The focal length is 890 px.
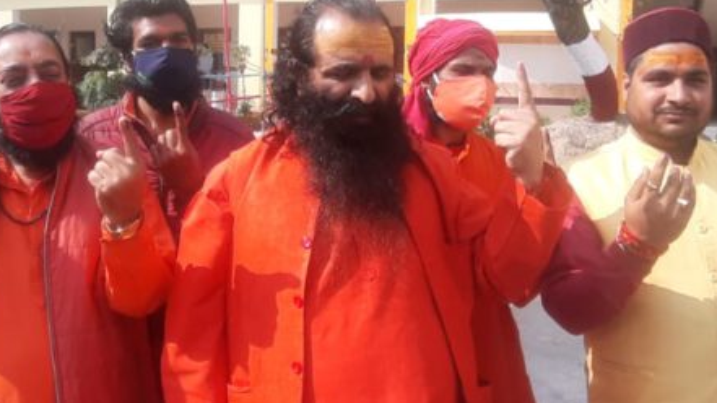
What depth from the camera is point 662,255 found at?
6.90 ft

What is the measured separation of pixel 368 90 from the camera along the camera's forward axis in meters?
1.88

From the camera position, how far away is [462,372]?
191 cm

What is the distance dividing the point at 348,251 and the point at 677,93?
2.95ft

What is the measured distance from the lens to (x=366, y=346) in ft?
6.05

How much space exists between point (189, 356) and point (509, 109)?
34.4 inches

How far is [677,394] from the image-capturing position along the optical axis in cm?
211

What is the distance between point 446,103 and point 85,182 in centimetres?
89

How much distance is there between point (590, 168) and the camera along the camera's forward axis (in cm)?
225

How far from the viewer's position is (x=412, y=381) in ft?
6.08

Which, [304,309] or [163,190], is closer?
[304,309]

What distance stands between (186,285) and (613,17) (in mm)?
15821

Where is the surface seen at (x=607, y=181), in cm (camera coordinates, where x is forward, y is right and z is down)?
(220, 59, -5)

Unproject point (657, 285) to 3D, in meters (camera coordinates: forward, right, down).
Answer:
(2.13, 0.68, 0.19)

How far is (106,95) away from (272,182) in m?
15.8

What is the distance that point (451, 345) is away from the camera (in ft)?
6.28

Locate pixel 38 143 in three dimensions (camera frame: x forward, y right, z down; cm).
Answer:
(203, -75, -13)

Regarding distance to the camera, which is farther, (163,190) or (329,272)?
(163,190)

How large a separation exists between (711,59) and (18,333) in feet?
5.80

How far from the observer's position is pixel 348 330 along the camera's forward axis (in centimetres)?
185

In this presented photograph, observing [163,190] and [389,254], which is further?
[163,190]
